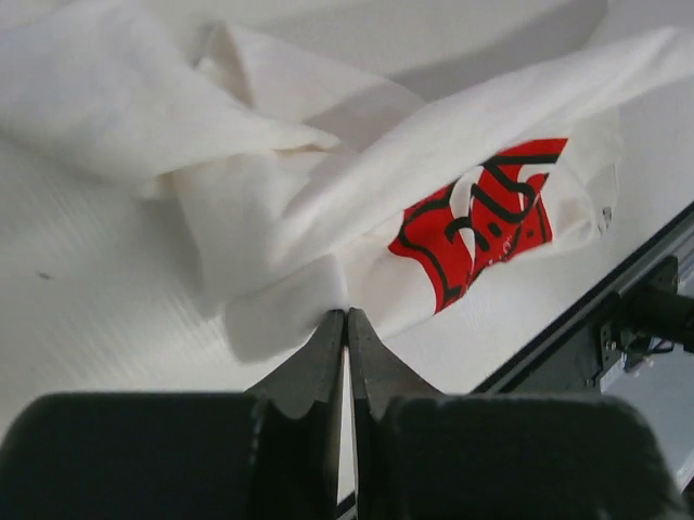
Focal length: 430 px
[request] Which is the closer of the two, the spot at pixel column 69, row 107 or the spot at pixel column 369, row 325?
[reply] The spot at pixel column 369, row 325
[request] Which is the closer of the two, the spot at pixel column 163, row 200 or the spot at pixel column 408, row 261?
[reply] The spot at pixel column 163, row 200
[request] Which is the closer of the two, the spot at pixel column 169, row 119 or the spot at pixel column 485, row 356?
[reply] The spot at pixel column 169, row 119
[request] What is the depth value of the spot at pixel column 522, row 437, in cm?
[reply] 3.1 cm
